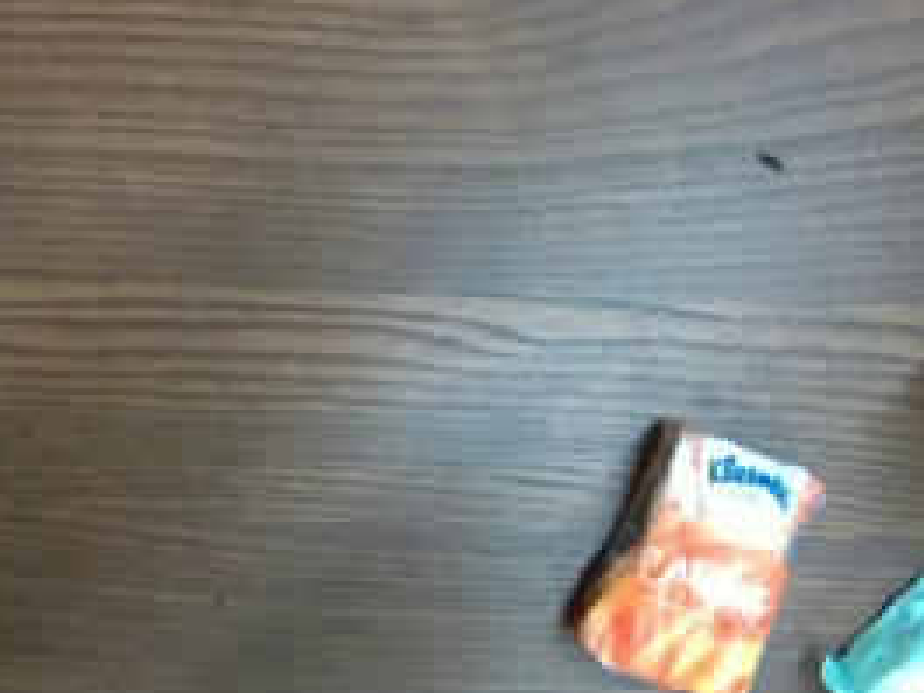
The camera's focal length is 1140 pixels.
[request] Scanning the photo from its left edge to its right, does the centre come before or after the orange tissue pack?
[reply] Before.
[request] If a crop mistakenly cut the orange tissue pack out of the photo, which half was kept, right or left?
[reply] Left.
